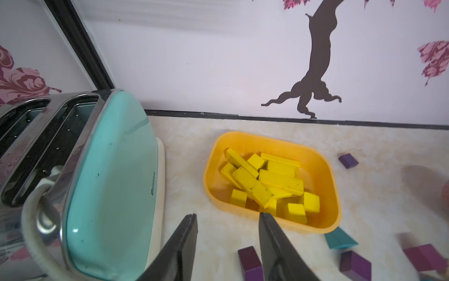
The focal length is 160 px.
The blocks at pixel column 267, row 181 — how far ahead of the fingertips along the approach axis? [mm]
Looks like 189 millimeters.
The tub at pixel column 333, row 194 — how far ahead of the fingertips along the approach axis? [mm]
Looks like 147 millimeters.
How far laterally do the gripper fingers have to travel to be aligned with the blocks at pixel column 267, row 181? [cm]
Maybe 8.5 centimeters right.
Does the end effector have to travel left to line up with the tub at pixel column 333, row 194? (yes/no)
No
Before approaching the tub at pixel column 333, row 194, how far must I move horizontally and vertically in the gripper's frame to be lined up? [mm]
Go 195 millimeters right and 133 millimeters down.
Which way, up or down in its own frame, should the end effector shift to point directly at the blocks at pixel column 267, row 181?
Shift down.
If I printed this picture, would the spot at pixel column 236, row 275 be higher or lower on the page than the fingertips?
In the picture, the spot at pixel column 236, row 275 appears lower than the fingertips.
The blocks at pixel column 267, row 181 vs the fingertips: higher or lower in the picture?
In the picture, the blocks at pixel column 267, row 181 appears higher than the fingertips.
